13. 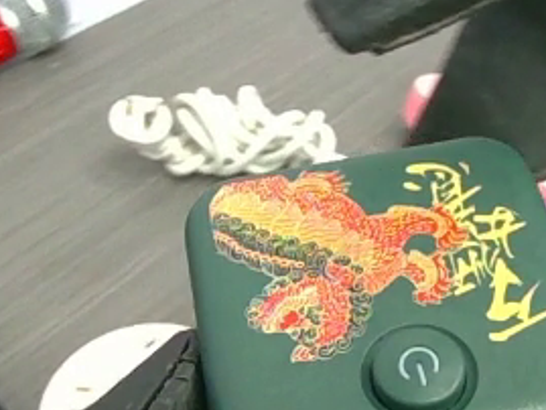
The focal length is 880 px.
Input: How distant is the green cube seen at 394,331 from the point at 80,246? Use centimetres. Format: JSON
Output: {"answer_cm": 45.9}
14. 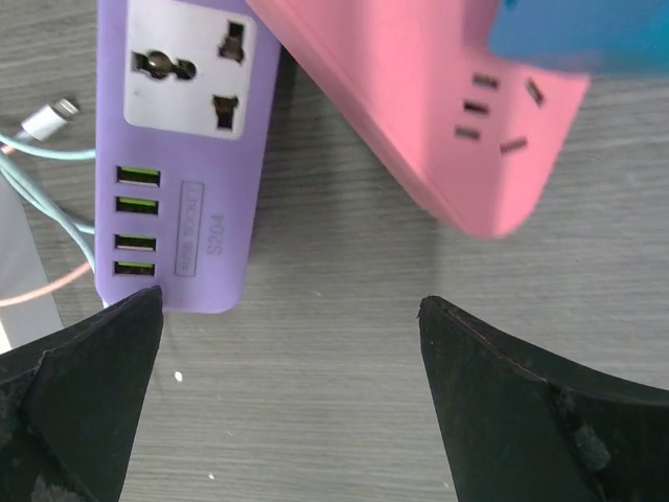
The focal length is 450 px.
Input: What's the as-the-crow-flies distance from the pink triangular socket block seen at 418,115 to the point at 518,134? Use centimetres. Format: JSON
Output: {"answer_cm": 2.8}
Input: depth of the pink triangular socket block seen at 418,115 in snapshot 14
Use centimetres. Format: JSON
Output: {"answer_cm": 11.4}
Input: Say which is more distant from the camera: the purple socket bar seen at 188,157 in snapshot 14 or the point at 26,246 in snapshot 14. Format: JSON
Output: {"answer": "point at 26,246 in snapshot 14"}
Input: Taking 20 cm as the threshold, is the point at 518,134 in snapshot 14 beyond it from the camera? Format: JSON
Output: {"answer": false}
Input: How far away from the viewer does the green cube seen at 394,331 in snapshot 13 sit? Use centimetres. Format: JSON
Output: {"answer_cm": 11.5}
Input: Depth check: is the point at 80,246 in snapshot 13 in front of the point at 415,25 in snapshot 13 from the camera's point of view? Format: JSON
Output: {"answer": false}
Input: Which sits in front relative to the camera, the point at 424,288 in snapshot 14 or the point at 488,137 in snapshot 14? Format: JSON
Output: {"answer": "point at 488,137 in snapshot 14"}
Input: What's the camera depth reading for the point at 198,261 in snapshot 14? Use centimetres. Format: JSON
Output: {"answer_cm": 14.3}
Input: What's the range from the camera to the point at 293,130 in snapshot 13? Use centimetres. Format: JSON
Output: {"answer_cm": 56.8}
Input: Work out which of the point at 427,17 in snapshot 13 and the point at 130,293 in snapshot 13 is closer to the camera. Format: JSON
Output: {"answer": "point at 427,17 in snapshot 13"}
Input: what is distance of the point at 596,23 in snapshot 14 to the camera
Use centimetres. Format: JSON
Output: {"answer_cm": 8.0}
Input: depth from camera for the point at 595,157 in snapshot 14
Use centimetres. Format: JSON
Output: {"answer_cm": 15.6}
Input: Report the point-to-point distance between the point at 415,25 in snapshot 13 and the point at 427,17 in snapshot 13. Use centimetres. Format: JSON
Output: {"answer_cm": 0.2}
